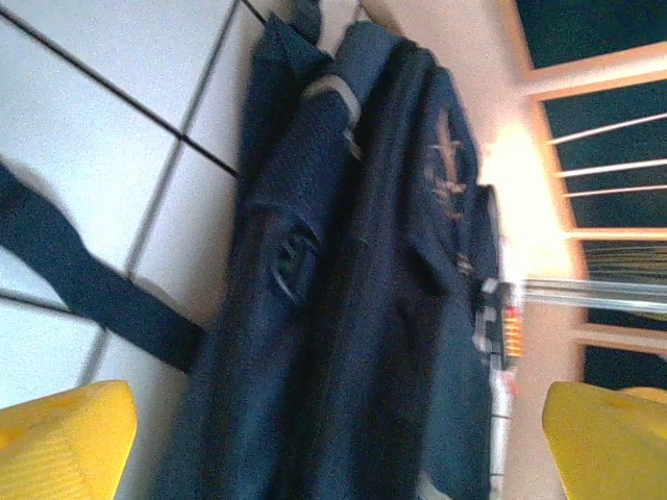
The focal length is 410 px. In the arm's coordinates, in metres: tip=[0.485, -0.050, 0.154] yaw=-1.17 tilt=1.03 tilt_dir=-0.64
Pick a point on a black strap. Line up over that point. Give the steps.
Black strap: pixel (84, 282)
Where the gripper would land: (65, 330)
Offset right in the image ≈ 0.005 m
Offset up in the image ≈ 0.021 m
Image right, in the arm's axes = (cos(yaw), sin(yaw)) = (cos(-1.17), sin(-1.17)) = (0.390, -0.921)
Image up, in the arm's axes = (-sin(yaw), cos(yaw)) = (0.921, 0.390)
Move = offset right × image right + offset up × image up = 0.005 × (0.390, -0.921) + 0.021 × (0.921, 0.390) = (0.021, 0.004) m
New position = tip + move = (0.485, -0.050) + (0.021, 0.004) = (0.506, -0.046) m
Length of the move = √(0.021² + 0.004²) = 0.021 m
Already lined up (within 0.02 m)? 0.021 ≥ 0.02, so no
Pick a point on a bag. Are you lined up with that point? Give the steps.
Bag: pixel (354, 293)
Where the gripper would land: (65, 330)
Offset right in the image ≈ 0.096 m
Offset up in the image ≈ 0.013 m
Image right, in the arm's axes = (cos(yaw), sin(yaw)) = (cos(-1.17), sin(-1.17)) = (0.390, -0.921)
Image up, in the arm's axes = (-sin(yaw), cos(yaw)) = (0.921, 0.390)
Move = offset right × image right + offset up × image up = 0.096 × (0.390, -0.921) + 0.013 × (0.921, 0.390) = (0.049, -0.083) m
New position = tip + move = (0.485, -0.050) + (0.049, -0.083) = (0.534, -0.133) m
Length of the move = √(0.049² + (-0.083)²) = 0.096 m
Lined up (within 0.02 m)? 0.096 ≥ 0.02, so no
